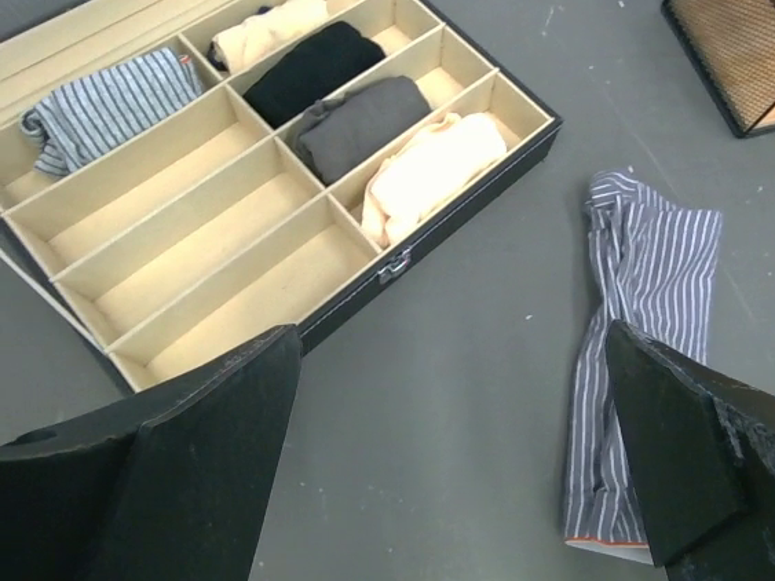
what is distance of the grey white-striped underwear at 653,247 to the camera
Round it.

Approx. 42 centimetres

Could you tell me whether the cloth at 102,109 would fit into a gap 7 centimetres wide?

Yep

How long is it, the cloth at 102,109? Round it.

Approx. 11 centimetres

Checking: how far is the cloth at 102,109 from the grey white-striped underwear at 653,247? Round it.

Approx. 40 centimetres

